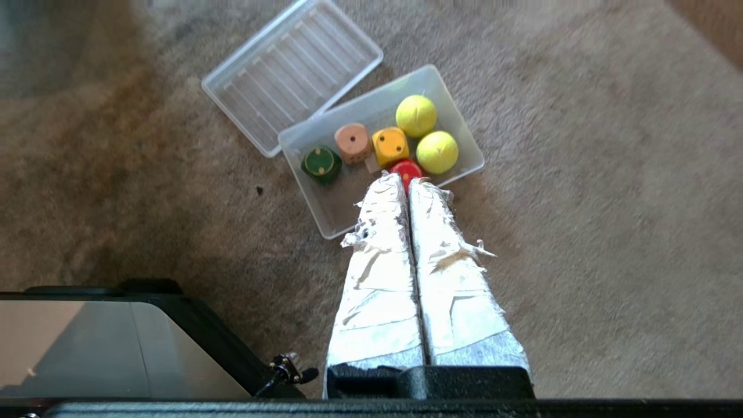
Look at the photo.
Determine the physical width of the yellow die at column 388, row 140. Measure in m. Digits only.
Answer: 0.052
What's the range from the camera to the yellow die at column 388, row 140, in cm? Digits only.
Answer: 58.7
